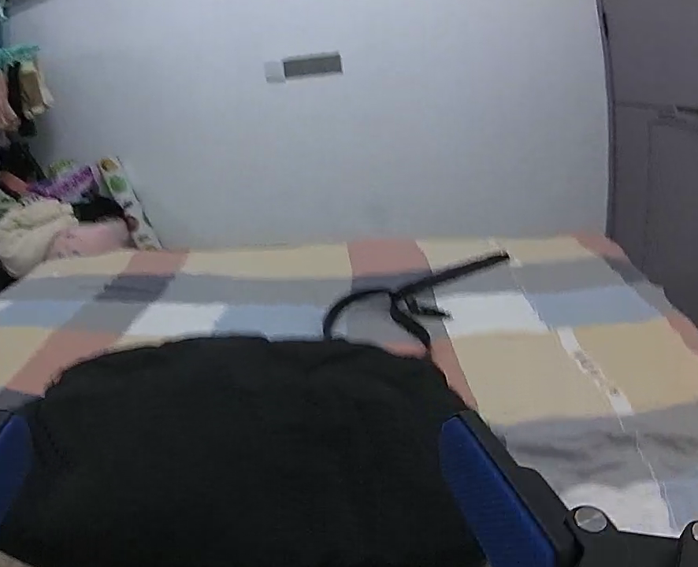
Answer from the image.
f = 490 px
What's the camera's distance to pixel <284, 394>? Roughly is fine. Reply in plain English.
The estimated depth of pixel <284, 394> from the camera is 0.5 meters.

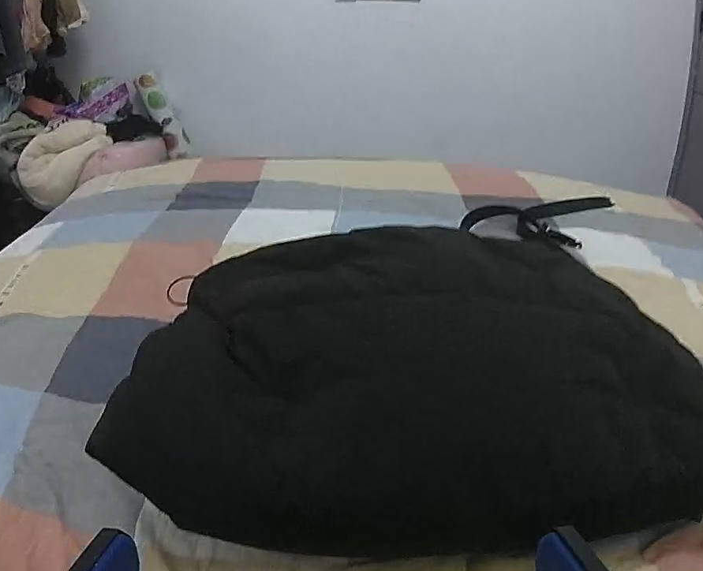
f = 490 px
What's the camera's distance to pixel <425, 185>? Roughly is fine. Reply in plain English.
The estimated depth of pixel <425, 185> from the camera is 1.1 meters.

